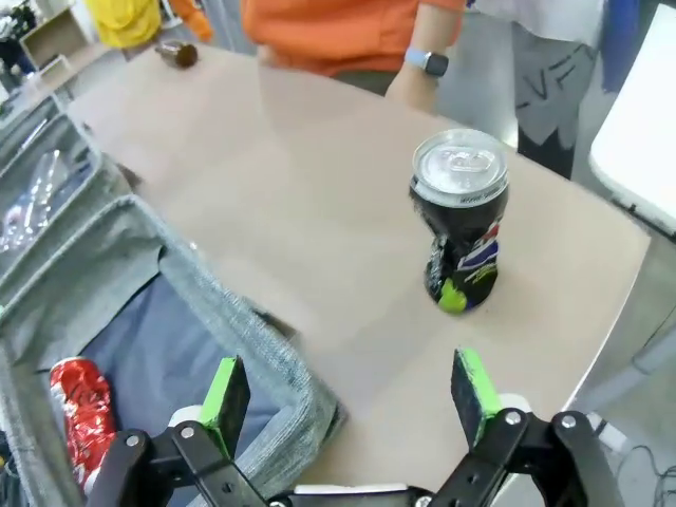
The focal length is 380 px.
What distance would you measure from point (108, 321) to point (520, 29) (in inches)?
38.18

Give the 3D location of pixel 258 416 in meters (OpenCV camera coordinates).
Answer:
(-0.059, 0.114, 0.260)

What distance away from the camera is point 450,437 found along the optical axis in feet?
0.773

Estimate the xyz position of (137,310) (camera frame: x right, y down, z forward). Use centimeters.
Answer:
(-19.9, 4.9, 34.2)

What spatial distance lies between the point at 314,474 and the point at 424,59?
0.509m

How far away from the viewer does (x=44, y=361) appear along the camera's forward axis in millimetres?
312

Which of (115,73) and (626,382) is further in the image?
(115,73)

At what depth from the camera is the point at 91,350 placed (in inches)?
12.82

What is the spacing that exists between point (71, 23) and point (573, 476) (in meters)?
2.779

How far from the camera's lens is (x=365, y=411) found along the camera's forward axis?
0.259 metres

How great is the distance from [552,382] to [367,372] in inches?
5.51

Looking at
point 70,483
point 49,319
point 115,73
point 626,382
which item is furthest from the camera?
point 115,73

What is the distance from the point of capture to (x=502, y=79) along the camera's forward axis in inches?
50.05

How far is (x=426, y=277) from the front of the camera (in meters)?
0.298

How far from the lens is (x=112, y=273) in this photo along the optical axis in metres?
0.355

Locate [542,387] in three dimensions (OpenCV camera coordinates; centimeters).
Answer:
(14.7, 9.1, 24.0)

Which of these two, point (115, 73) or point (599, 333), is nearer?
point (599, 333)

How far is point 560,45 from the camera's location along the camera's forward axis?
2.158 feet

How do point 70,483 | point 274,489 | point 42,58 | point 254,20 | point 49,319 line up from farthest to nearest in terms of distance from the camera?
point 42,58 → point 254,20 → point 49,319 → point 70,483 → point 274,489

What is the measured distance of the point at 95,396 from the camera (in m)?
0.263

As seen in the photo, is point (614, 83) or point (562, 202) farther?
point (614, 83)

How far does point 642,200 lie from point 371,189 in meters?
0.303

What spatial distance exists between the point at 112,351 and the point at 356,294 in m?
0.242
